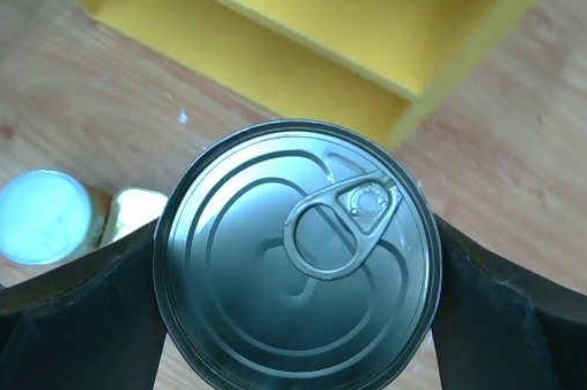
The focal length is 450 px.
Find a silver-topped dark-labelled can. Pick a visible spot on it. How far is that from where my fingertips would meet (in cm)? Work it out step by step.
Where the fingertips would meet: at (301, 224), depth ≈ 14.9 cm
Silver-topped dark-labelled can: at (296, 263), depth ≈ 10.7 cm
Forward = object depth - fingertip depth = 10.7 - 14.9 = -4.2 cm
Right of the fingertips ≈ 0.1 cm
Down from the fingertips ≈ 0.4 cm
Total distance = sqrt(forward^2 + right^2 + down^2) = sqrt((-4.2)^2 + 0.1^2 + 0.4^2) = 4.2 cm
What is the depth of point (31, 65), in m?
0.46
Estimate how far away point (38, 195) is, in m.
0.35
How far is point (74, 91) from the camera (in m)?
0.46
